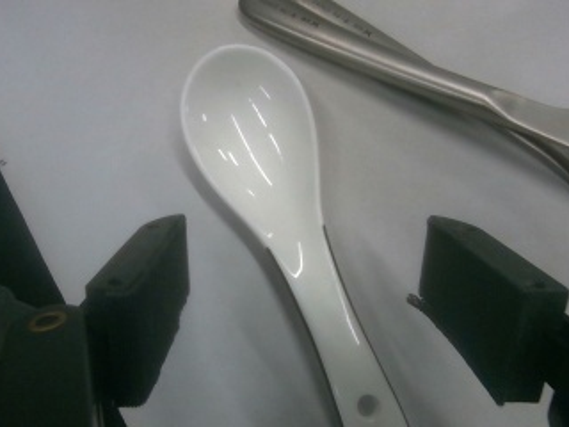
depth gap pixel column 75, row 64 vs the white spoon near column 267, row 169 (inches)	0.9
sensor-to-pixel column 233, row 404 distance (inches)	4.5
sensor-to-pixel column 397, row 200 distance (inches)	5.3
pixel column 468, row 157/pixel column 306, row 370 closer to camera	pixel column 306, row 370
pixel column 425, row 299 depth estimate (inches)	4.8
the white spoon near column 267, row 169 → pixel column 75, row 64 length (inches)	3.8
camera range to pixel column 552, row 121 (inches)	5.1
